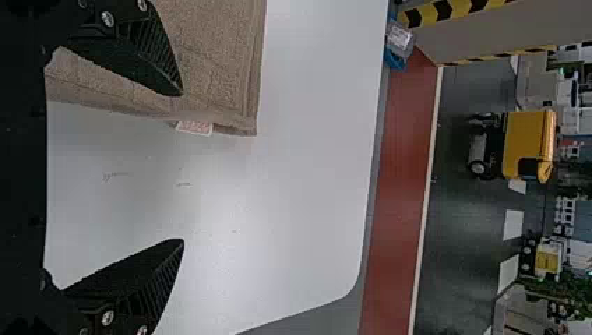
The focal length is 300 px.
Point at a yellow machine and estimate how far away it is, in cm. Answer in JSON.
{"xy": [513, 143], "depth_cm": 321.6}
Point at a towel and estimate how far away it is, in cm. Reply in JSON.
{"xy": [214, 27], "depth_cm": 24.1}
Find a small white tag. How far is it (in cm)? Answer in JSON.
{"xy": [198, 129], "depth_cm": 23.5}
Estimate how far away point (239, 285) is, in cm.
29.0
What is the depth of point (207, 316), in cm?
26.8
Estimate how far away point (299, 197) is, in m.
0.341
